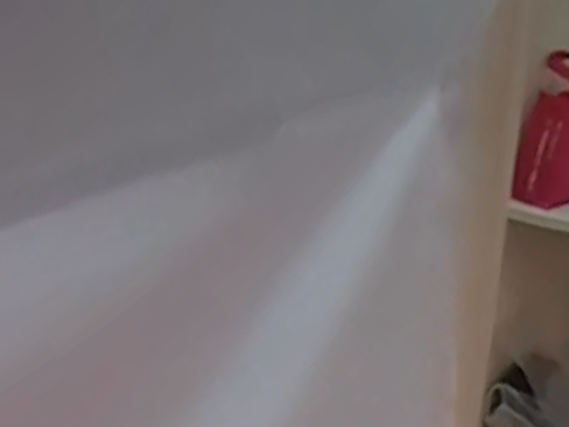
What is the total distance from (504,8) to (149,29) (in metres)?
0.31

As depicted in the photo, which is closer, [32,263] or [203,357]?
[32,263]

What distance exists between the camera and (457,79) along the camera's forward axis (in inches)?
23.23

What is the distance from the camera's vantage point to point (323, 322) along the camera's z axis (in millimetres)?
505

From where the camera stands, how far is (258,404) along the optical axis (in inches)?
19.20

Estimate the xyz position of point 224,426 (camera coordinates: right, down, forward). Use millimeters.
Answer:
(-34, 119, 478)

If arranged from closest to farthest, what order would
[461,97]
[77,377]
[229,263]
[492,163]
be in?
[77,377] → [229,263] → [461,97] → [492,163]

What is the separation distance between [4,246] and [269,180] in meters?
0.18

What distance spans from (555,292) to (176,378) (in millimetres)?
1826

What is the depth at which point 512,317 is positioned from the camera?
218.0 cm

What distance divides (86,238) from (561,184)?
5.210 feet

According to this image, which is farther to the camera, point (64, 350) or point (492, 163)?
point (492, 163)

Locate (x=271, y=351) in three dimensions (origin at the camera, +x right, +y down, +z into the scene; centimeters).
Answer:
(-0.8, 7.9, 48.8)

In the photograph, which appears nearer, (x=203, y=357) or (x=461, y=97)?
(x=203, y=357)

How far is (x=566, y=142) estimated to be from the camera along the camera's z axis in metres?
1.77

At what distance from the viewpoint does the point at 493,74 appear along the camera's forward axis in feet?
2.04

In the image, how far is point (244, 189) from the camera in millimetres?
459

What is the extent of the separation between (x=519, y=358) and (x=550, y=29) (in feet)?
2.73

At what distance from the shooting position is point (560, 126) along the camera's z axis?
175.9 centimetres

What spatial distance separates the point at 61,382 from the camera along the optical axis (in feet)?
1.27

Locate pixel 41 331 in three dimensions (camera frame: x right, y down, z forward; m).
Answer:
(-0.106, 0.052, 0.369)

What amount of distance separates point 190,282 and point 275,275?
0.201 ft

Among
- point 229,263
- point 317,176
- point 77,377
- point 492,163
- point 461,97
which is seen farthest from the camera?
point 492,163
